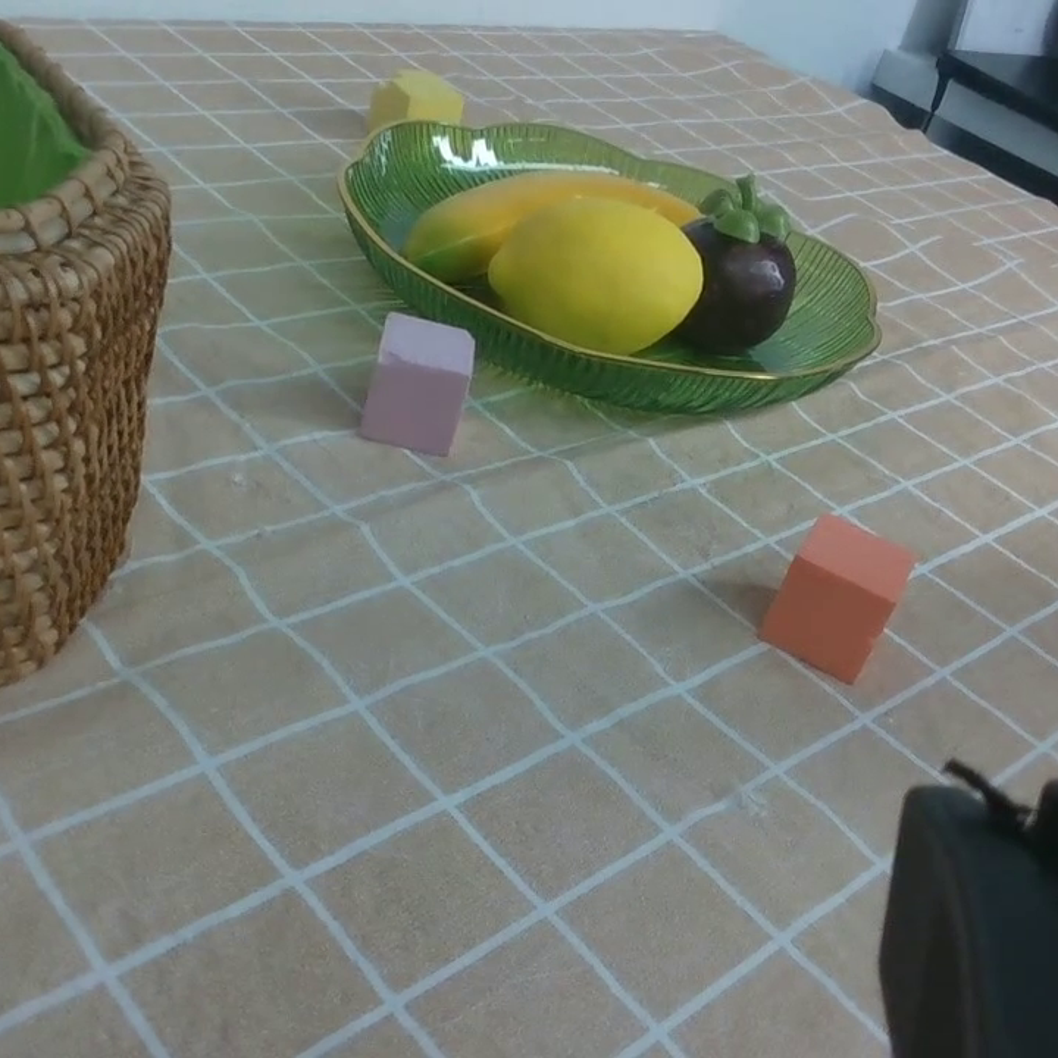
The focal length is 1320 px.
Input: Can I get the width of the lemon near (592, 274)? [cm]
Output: 8.3 centimeters
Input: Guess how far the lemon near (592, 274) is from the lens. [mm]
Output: 529 millimeters
